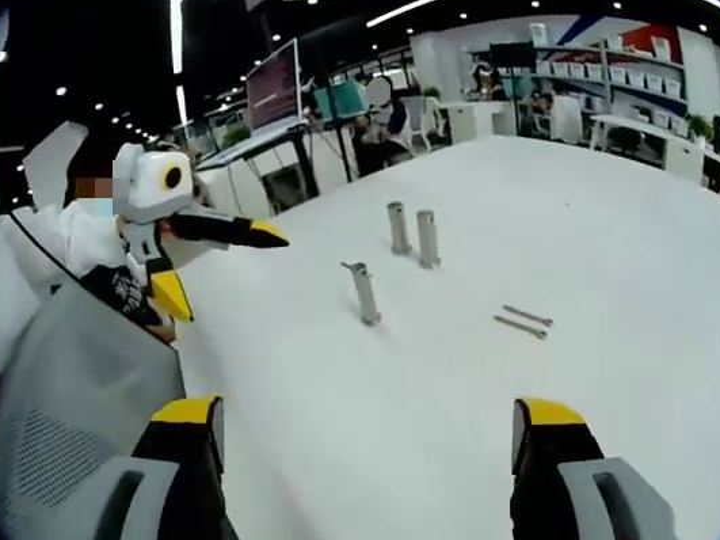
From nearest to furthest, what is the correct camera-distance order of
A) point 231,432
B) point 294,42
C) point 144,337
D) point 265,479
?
point 265,479
point 231,432
point 144,337
point 294,42

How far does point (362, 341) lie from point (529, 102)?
454.1 cm

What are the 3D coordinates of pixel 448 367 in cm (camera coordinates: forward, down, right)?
(21.1, 7.7, 7.0)

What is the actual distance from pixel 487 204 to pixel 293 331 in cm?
36.6

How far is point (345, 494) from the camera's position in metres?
0.141

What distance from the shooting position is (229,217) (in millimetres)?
295

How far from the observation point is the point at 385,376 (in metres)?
0.218

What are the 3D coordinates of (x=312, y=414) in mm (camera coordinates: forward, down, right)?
(199, 112, -36)

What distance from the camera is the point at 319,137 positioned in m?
2.055

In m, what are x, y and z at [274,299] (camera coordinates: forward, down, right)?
(0.343, 0.036, -0.106)

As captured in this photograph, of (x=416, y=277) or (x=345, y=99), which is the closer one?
(x=416, y=277)

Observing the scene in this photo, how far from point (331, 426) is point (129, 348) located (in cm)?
23.7

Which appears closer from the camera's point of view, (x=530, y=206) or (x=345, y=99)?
(x=530, y=206)

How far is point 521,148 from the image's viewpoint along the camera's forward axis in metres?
0.738

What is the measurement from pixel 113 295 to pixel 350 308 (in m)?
0.719

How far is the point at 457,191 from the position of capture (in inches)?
20.15

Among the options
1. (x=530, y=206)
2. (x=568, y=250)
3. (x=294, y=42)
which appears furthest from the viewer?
(x=294, y=42)

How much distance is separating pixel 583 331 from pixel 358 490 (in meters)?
0.224

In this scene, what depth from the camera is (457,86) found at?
469.4 centimetres

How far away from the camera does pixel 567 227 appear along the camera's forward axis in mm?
335

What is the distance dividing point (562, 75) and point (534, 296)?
5.560m

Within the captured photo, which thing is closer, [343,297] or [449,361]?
[449,361]

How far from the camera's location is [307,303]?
32.2 centimetres
